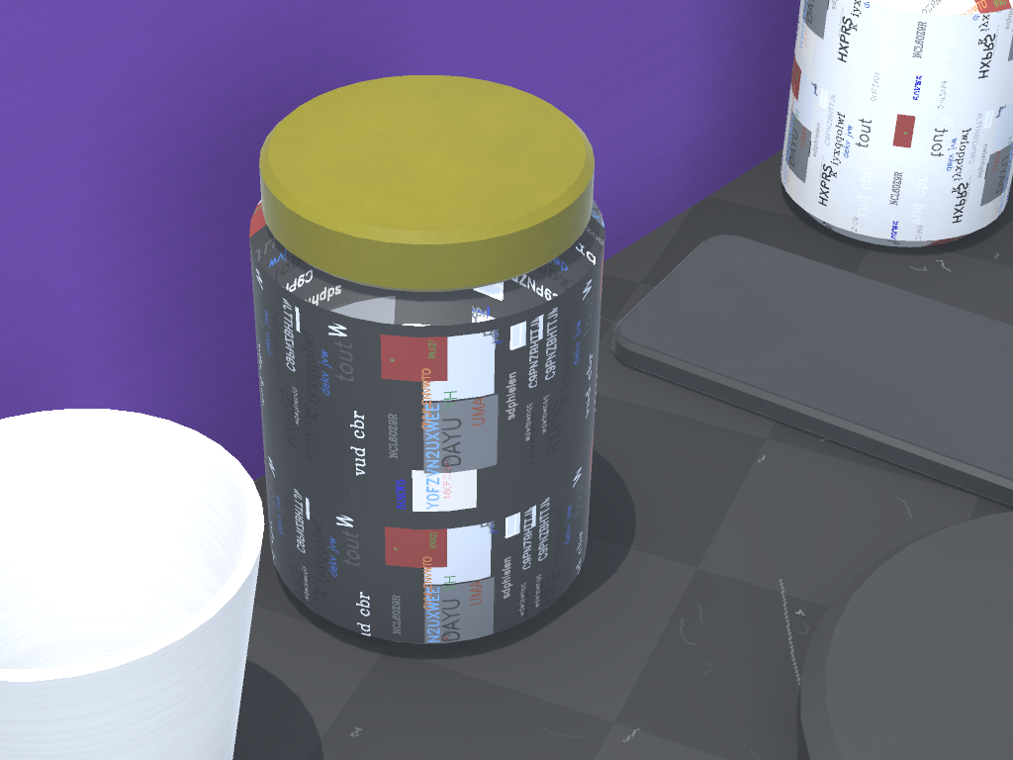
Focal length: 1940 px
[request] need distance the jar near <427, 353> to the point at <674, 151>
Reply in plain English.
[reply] The estimated distance from the point at <674, 151> to the jar near <427, 353> is 225 mm.
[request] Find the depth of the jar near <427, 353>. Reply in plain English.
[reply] The range from the camera to the jar near <427, 353> is 409 mm.
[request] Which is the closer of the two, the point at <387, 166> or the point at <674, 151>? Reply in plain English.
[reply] Of the point at <387, 166> and the point at <674, 151>, the lower depth value goes to the point at <387, 166>.
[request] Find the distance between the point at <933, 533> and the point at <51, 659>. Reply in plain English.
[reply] The direct distance between the point at <933, 533> and the point at <51, 659> works out to 212 mm.
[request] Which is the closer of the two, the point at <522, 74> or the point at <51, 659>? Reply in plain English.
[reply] Of the point at <522, 74> and the point at <51, 659>, nearest the camera position is the point at <51, 659>.
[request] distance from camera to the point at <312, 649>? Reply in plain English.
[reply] The camera sees the point at <312, 649> at a depth of 464 mm.
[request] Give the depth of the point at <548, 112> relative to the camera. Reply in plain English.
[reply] Measured from the camera, the point at <548, 112> is 440 mm away.
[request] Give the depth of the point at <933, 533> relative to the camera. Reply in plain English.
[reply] Seen from the camera, the point at <933, 533> lies at a depth of 476 mm.
